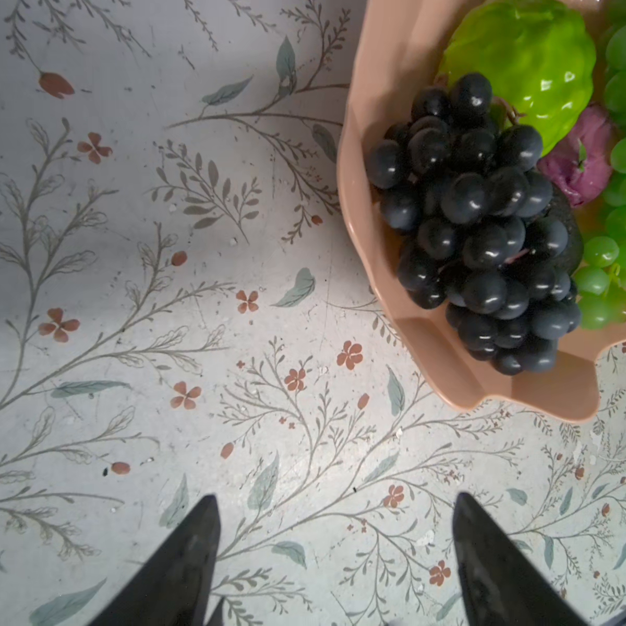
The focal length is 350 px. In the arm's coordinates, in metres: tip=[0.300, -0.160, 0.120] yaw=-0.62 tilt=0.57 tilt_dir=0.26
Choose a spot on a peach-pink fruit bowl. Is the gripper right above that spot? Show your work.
Peach-pink fruit bowl: at (408, 29)
Going straight down, the gripper lands at: (256, 405)
Error right in the picture ≈ 0.067 m
Error up in the picture ≈ 0.177 m
Picture right, in the arm's axes = (cos(yaw), sin(yaw)) = (cos(-0.62), sin(-0.62)) = (0.814, -0.581)
Picture up, in the arm's axes = (-sin(yaw), cos(yaw)) = (0.581, 0.814)
Move = error right × picture right + error up × picture up = 0.067 × (0.814, -0.581) + 0.177 × (0.581, 0.814) = (0.157, 0.105) m
New position = tip + move = (0.300, -0.160) + (0.157, 0.105) = (0.457, -0.055) m
Length of the move = √(0.157² + 0.105²) = 0.189 m
Lined up (within 0.02 m)? 0.189 ≥ 0.02, so no
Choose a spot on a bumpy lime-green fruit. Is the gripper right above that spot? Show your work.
Bumpy lime-green fruit: at (523, 42)
Going straight down, the gripper lands at: (256, 405)
Error right in the picture ≈ 0.106 m
Error up in the picture ≈ 0.160 m
Picture right, in the arm's axes = (cos(yaw), sin(yaw)) = (cos(-0.62), sin(-0.62)) = (0.814, -0.581)
Picture up, in the arm's axes = (-sin(yaw), cos(yaw)) = (0.581, 0.814)
Move = error right × picture right + error up × picture up = 0.106 × (0.814, -0.581) + 0.160 × (0.581, 0.814) = (0.179, 0.069) m
New position = tip + move = (0.300, -0.160) + (0.179, 0.069) = (0.479, -0.091) m
Length of the move = √(0.179² + 0.069²) = 0.192 m
Lined up (within 0.02 m)? 0.192 ≥ 0.02, so no
